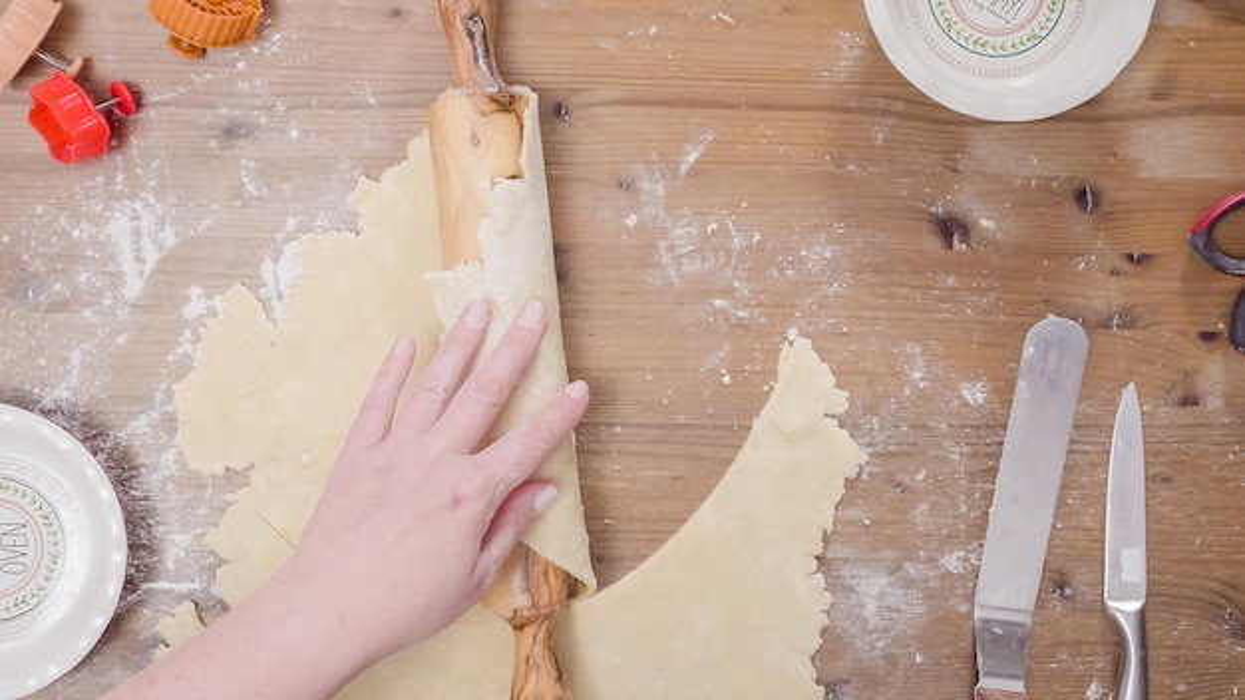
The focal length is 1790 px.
The distance separating the red plastic cookie cutter at pixel (x=74, y=118) and the spot at (x=1110, y=38) is roughly 57.0 centimetres.
The spot at (x=150, y=504) has a depth from the camera of 102.9 centimetres.
The red plastic cookie cutter at pixel (x=74, y=118) sits 98.3 centimetres from the camera.
Seen from the camera, the spot at (x=1110, y=38) lies at a depth of 98.2 centimetres.
The actual distance between the spot at (x=537, y=432) and the spot at (x=110, y=524) is close to 25.3 centimetres.
The spot at (x=537, y=432) appears at a camera distance of 94.8 centimetres.
Relative to the camera, the spot at (x=110, y=524) sits at a depth of 100.1 centimetres.
